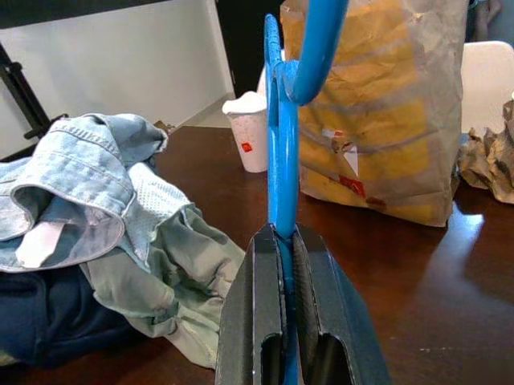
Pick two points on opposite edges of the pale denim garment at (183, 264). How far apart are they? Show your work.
Real size ~ 12.2 cm
Edge pixels: (138, 329), (210, 227)
Size in the image = sqrt((210 - 138)**2 + (329 - 227)**2) = 125 px
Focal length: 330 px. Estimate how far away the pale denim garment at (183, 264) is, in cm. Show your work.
Distance from the camera = focal length * real size / size in the image = 330 * 12.2 / 125 = 32.2 cm
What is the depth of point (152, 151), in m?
0.378
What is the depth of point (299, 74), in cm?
7.4
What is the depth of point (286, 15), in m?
0.313
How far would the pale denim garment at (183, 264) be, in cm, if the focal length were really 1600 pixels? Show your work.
Distance from the camera = focal length * real size / size in the image = 1600 * 12.2 / 125 = 156.2 cm
